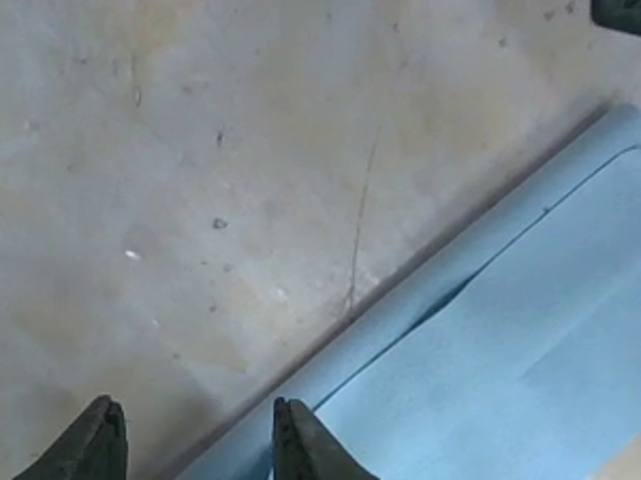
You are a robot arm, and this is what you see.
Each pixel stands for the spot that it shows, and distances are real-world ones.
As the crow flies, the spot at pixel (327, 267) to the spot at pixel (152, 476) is 6 cm.
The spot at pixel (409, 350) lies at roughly 18 cm from the camera.
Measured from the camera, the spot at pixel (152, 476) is 16 cm away.
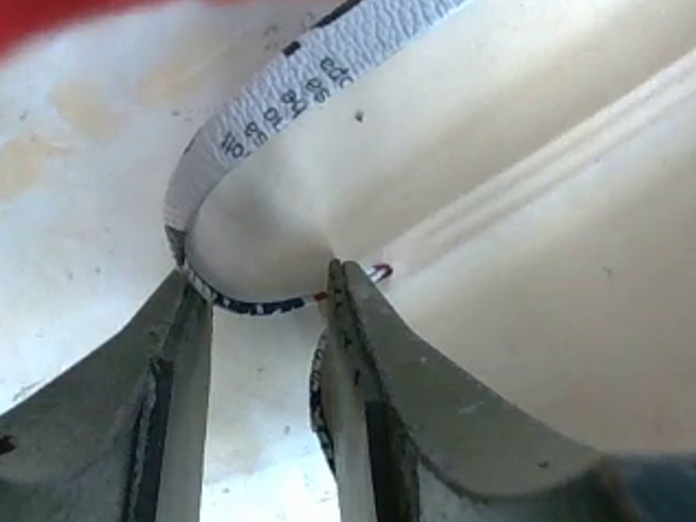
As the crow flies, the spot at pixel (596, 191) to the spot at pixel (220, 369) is 8 cm.
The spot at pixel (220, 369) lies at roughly 16 cm from the camera.
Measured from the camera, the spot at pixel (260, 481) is 17 cm away.
